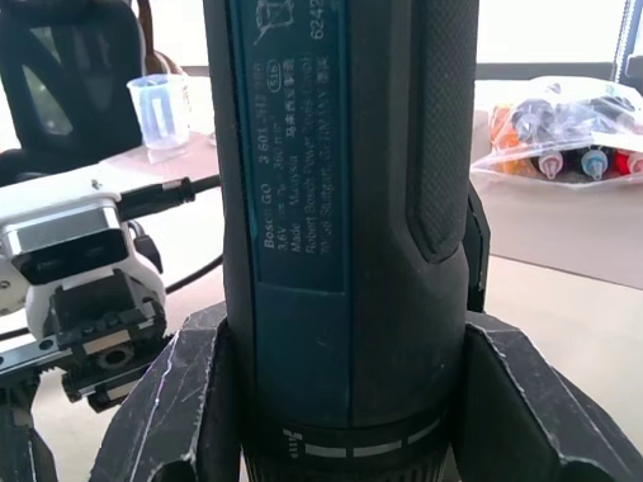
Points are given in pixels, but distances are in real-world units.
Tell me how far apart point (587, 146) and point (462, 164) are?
1.540 feet

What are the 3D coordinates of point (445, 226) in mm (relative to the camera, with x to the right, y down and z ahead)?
(16, -2, 66)

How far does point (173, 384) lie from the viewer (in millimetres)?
65

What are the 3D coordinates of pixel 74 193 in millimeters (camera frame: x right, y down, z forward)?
(-95, -18, 188)

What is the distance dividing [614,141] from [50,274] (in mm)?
463

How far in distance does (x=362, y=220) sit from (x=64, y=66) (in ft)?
4.23

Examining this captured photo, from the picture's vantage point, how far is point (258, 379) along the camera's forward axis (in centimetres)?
7.4

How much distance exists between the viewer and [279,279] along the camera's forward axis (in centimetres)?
6.6

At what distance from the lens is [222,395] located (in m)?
0.07

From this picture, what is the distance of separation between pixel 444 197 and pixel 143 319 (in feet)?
0.60

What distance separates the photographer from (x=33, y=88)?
1.17 meters

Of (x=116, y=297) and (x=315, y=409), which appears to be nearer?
(x=315, y=409)

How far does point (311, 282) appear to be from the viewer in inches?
2.56

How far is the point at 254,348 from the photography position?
7.2 cm

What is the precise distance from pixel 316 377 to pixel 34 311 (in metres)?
0.18

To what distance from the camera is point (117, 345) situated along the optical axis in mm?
218

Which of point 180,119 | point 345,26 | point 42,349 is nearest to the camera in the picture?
point 345,26

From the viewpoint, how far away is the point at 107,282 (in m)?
0.21

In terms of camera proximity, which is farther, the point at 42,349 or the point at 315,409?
the point at 42,349

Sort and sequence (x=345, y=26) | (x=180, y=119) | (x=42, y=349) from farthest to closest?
(x=180, y=119) > (x=42, y=349) > (x=345, y=26)

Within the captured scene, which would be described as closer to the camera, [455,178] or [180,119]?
[455,178]

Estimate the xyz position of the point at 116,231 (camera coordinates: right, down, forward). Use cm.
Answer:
(-7.7, -0.4, 18.5)

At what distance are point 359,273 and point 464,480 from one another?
44mm
